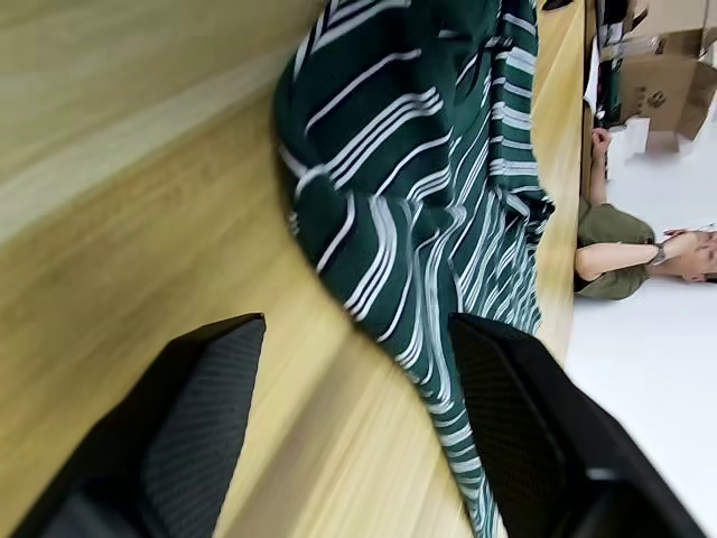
1. I need to know which of the point at [304, 434] and the point at [205, 368] is farther from the camera.
The point at [304, 434]
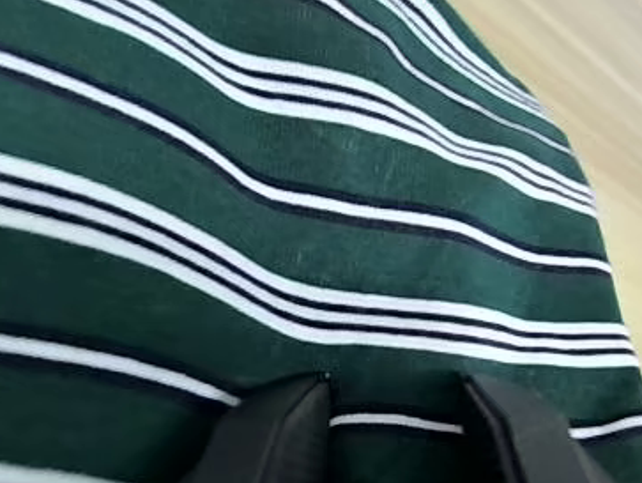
2. I need to know which of the point at [133, 349] and the point at [566, 464] is farther from the camera.
The point at [133, 349]
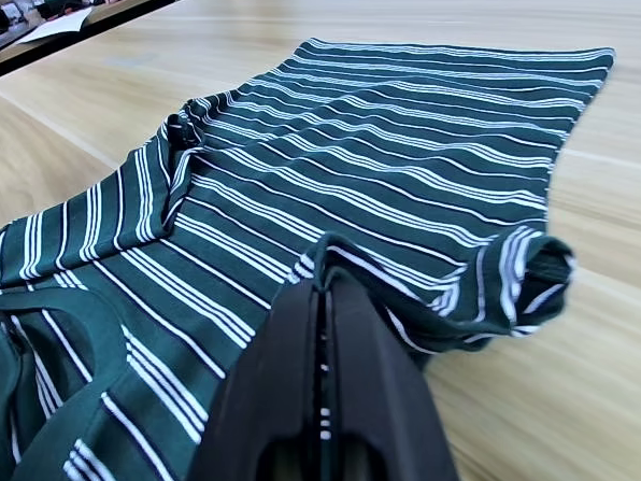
3. I need to know which of the point at [124, 328] and the point at [18, 284] is farther from the camera.
The point at [18, 284]
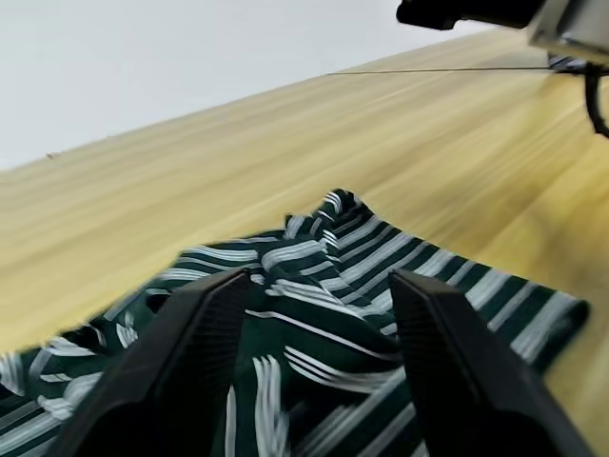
4. I need to know which of the point at [558, 391] and the point at [237, 231] is farther from the camera.
The point at [237, 231]
